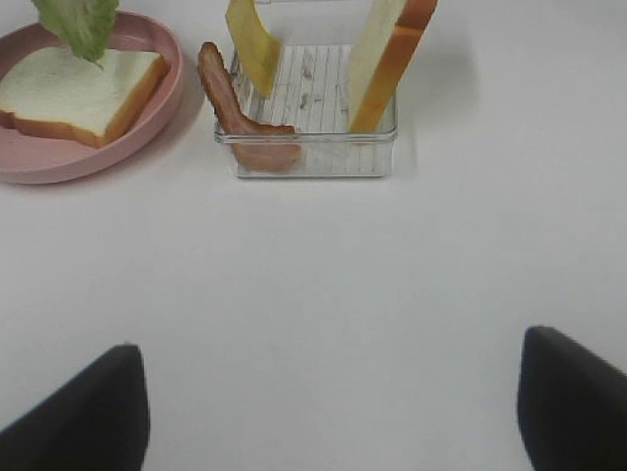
farther from camera (the spot at pixel x=495, y=433 vs the spot at pixel x=325, y=305) = spot at pixel x=325, y=305
the spot at pixel x=471, y=24 distance from viewpoint (centimetres) = 58
camera-to-spot at pixel x=219, y=332 distance (centimetres) = 40
the spot at pixel x=217, y=162 depth (centimetres) = 50
